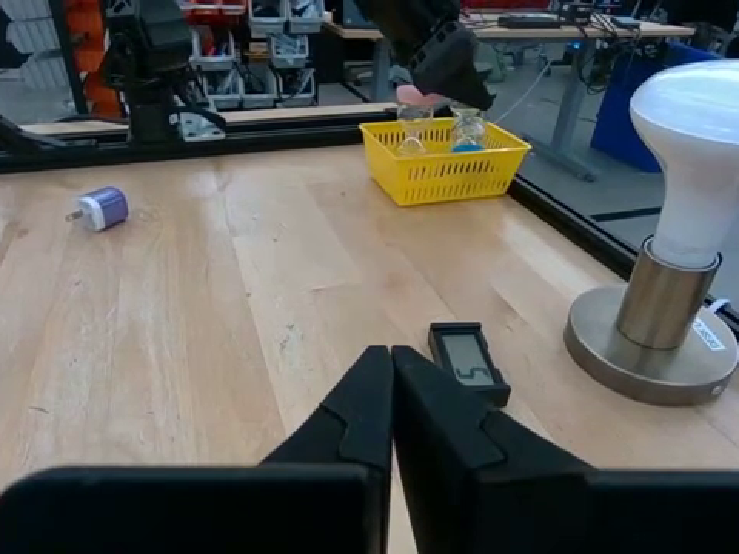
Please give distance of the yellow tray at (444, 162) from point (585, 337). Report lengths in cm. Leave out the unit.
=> 23.2
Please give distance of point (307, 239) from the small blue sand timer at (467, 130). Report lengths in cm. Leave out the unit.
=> 23.4
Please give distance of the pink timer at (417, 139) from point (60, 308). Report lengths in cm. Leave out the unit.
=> 38.4
